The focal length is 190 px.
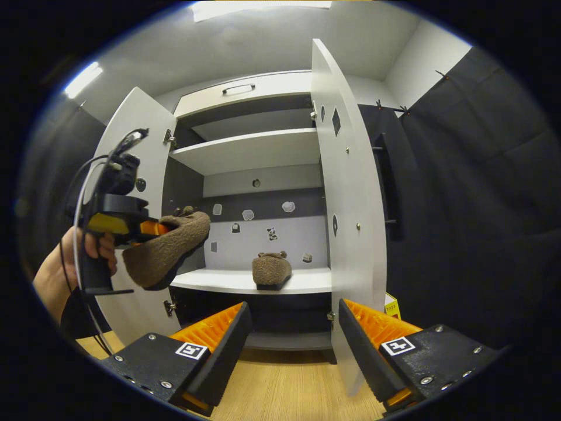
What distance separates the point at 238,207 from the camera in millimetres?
762

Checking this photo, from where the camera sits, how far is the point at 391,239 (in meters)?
0.779

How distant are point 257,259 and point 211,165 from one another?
1.599ft

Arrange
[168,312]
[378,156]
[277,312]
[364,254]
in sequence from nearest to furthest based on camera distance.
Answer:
1. [364,254]
2. [168,312]
3. [277,312]
4. [378,156]

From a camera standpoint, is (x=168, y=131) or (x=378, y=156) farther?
(x=378, y=156)

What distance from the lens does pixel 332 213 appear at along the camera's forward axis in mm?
337

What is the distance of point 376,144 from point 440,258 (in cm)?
79.0

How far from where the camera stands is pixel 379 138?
0.901 m

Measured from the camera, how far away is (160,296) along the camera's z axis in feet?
1.342

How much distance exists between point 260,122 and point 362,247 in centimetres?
68.1

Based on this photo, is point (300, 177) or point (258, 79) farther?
point (300, 177)

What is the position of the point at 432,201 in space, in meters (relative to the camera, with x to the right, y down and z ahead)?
(0.809, -0.062, 0.761)

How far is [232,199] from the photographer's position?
77.1 cm

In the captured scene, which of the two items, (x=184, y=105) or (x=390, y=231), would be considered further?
(x=390, y=231)

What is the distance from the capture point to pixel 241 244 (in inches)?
29.04

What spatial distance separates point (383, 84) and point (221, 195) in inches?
93.57

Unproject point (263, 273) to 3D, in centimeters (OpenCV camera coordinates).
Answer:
(-3.8, 15.8, 39.0)

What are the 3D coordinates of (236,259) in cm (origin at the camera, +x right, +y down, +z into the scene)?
(-18.3, 22.6, 73.1)

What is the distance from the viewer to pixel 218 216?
76.8 centimetres

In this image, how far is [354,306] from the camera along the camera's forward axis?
12.2 cm

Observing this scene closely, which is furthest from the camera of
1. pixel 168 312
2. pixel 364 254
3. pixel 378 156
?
pixel 378 156

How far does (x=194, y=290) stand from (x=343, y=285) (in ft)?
1.912

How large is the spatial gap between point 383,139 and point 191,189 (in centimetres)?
104.1
